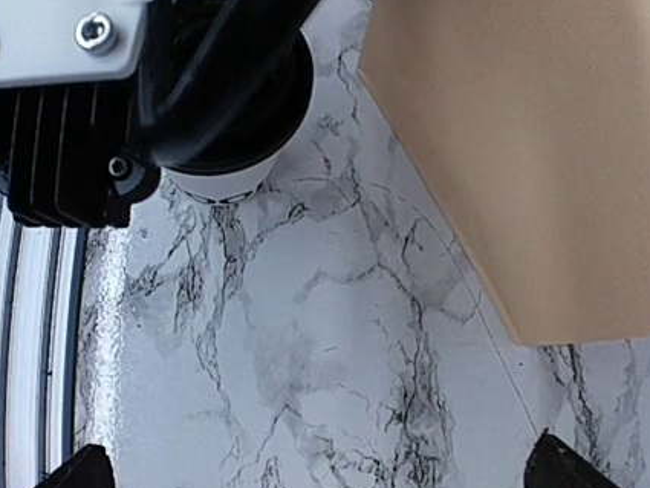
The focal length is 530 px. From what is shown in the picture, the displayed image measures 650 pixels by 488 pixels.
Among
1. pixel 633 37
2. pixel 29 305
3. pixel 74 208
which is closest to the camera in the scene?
pixel 74 208

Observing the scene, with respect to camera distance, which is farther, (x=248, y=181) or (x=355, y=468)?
(x=355, y=468)

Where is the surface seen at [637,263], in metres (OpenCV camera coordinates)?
(0.118, 0.009, 0.176)

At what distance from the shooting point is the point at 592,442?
308mm

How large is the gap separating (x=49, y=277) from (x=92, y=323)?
41 mm

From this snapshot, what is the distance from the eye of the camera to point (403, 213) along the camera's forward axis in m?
0.325

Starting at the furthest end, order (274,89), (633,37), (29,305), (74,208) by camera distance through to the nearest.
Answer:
(29,305) > (274,89) > (633,37) > (74,208)

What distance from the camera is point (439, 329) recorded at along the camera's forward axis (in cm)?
31.2

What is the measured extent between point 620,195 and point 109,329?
271 millimetres

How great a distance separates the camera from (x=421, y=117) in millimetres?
289

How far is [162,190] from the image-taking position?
311 mm

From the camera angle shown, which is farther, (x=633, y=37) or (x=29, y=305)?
(x=29, y=305)

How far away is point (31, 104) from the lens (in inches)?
3.09

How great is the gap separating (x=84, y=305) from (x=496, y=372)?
25.4 cm

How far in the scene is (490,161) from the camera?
24.4cm

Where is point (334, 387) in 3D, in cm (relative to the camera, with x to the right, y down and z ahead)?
(0.5, 8.3, 29.9)

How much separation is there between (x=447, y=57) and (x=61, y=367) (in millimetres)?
275

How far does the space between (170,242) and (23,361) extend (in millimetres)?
121

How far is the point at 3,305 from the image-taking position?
0.288m

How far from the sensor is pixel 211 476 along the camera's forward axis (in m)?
0.281

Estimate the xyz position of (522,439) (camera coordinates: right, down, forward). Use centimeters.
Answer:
(12.5, 12.5, 30.4)

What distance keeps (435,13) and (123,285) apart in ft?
0.745

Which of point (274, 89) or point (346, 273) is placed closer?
point (274, 89)
